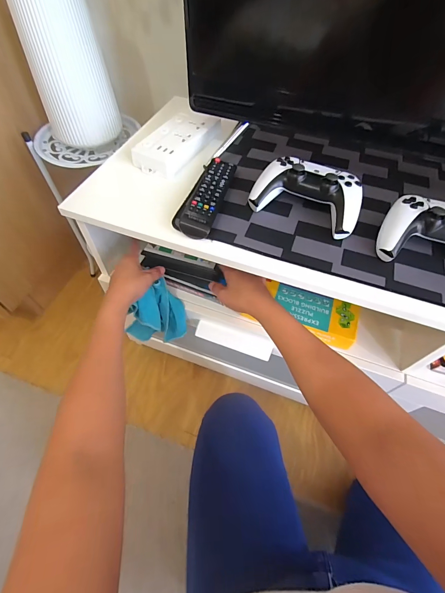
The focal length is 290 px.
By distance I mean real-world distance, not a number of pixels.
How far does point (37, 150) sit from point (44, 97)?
0.352 ft

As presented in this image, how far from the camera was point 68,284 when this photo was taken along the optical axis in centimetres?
95.0

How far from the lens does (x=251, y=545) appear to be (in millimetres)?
447

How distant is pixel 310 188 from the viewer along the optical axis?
0.410 metres

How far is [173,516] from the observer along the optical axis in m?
0.663

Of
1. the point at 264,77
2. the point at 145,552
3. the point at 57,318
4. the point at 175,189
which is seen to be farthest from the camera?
the point at 264,77

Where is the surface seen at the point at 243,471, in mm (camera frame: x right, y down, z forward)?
(38, 308, 510)

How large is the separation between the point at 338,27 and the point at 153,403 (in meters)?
1.164

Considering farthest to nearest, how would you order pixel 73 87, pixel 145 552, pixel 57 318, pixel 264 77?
pixel 264 77 > pixel 57 318 > pixel 145 552 > pixel 73 87

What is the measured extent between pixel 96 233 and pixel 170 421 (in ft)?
1.668

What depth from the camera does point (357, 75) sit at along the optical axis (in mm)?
857

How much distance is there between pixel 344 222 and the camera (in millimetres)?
394

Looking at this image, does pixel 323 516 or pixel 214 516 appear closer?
pixel 214 516

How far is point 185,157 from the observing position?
486 millimetres

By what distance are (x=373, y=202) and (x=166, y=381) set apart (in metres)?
0.660

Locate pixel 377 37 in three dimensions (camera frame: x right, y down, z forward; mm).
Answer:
(417, -698, 780)

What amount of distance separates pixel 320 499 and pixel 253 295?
55.6 centimetres

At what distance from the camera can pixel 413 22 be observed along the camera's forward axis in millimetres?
709

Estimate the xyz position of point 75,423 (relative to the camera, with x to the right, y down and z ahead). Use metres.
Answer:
(-0.154, 0.134, 0.304)

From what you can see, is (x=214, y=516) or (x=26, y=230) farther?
(x=26, y=230)

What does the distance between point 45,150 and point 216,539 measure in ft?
2.616

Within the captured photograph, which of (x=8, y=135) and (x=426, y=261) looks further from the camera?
(x=8, y=135)

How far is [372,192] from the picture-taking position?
462 mm
